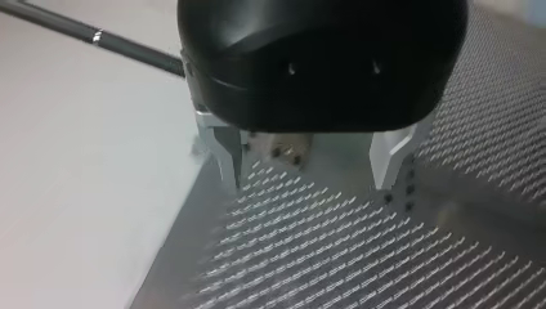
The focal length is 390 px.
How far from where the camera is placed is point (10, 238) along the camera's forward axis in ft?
1.278

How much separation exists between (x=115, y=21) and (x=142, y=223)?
0.396m

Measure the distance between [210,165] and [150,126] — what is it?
0.328 feet

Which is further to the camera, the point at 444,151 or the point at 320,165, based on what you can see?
the point at 444,151

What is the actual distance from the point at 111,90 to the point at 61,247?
24.0 cm

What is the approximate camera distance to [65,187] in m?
0.440

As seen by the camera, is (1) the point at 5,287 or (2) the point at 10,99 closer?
(1) the point at 5,287

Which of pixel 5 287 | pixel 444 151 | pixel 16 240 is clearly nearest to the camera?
pixel 5 287

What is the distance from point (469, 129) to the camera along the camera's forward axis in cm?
69.6

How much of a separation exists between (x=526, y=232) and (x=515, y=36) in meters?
0.638

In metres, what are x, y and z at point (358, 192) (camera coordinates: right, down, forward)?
(0.112, 0.036, 0.540)

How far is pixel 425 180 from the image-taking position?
58.8 centimetres

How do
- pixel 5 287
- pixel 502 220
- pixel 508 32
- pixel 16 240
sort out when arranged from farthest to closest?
pixel 508 32 > pixel 502 220 > pixel 16 240 > pixel 5 287

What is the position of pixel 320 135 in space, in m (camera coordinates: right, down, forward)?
(0.064, -0.047, 0.591)

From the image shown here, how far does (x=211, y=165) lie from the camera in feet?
1.663

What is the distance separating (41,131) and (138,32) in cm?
26.0

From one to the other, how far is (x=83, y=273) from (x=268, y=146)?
277mm

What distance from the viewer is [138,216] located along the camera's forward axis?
0.439 meters

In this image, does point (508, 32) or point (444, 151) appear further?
point (508, 32)

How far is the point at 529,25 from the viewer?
1.058 metres

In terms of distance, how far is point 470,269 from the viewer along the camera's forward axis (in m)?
0.507

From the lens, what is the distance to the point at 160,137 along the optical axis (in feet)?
1.695

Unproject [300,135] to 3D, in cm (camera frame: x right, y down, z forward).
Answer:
(3.4, -4.5, 57.3)
